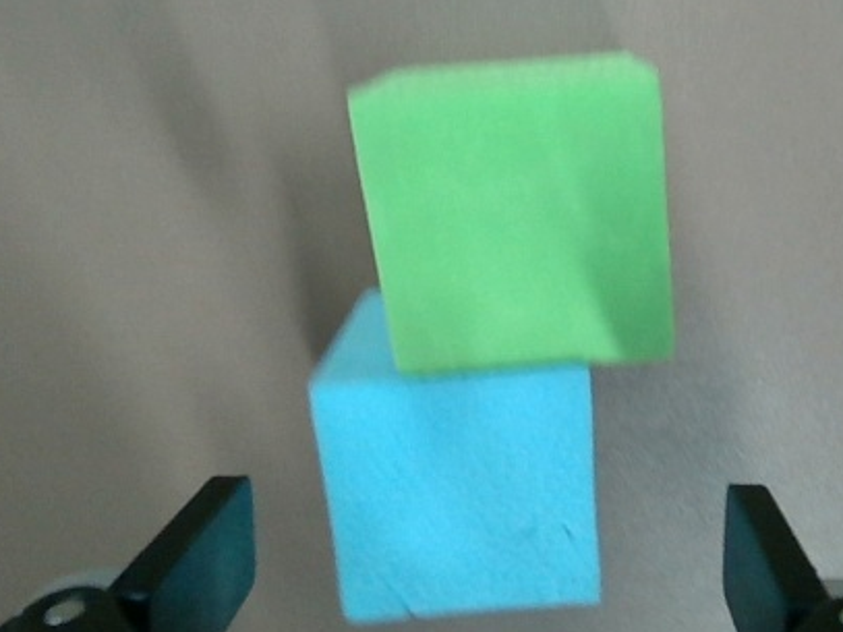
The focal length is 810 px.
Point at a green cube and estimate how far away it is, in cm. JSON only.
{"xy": [512, 214], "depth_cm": 16.1}
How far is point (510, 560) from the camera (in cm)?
17.8
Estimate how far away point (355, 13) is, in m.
0.207
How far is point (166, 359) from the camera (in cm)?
22.8
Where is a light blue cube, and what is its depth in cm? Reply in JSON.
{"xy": [462, 473], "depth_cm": 17.3}
